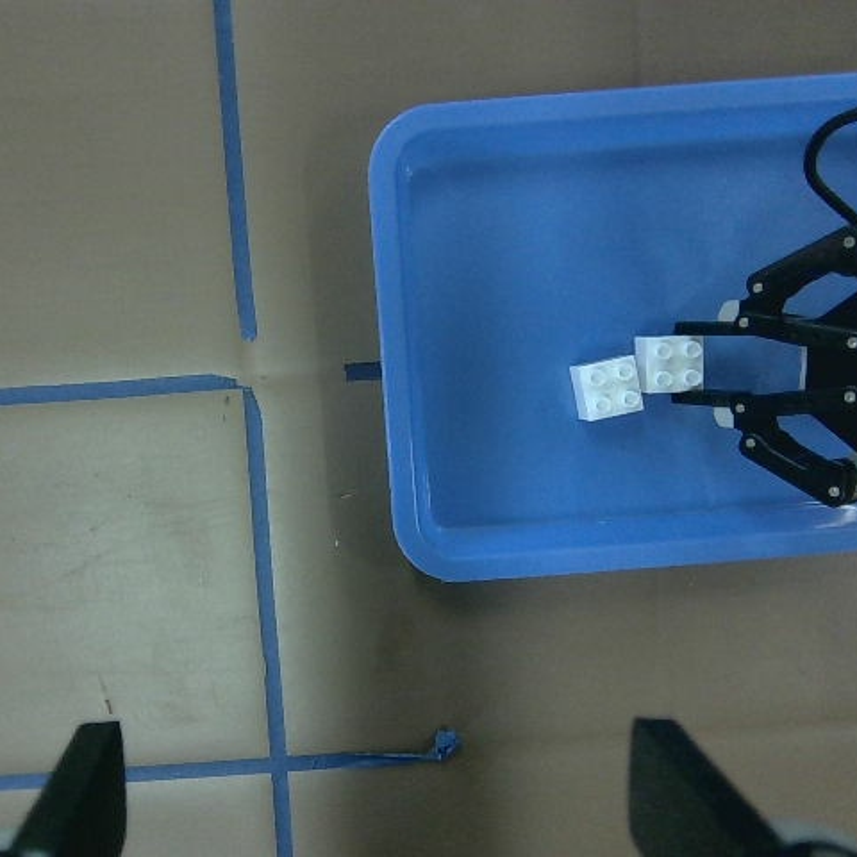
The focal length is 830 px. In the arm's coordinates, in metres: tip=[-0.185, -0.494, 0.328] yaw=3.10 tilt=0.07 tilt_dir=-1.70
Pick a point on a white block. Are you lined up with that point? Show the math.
White block: pixel (607, 391)
Spot straight below the gripper: (339, 500)
Offset right in the picture ≈ 0.154 m
Offset up in the picture ≈ 0.062 m
Picture right, in the arm's axes = (cos(yaw), sin(yaw)) = (cos(3.10), sin(3.10)) = (-0.999, 0.042)
Picture up, in the arm's axes = (-sin(yaw), cos(yaw)) = (-0.042, -0.999)
Move = offset right · picture right + offset up · picture up = 0.154 · (-0.999, 0.042) + 0.062 · (-0.042, -0.999) = (-0.156, -0.055) m
Goal = tip + move = (-0.185, -0.494) + (-0.156, -0.055) = (-0.341, -0.549) m
Distance to move = √((-0.156)² + (-0.055)²) = 0.165 m
Lined up (within 0.02 m)? 0.165 ≥ 0.02, so no
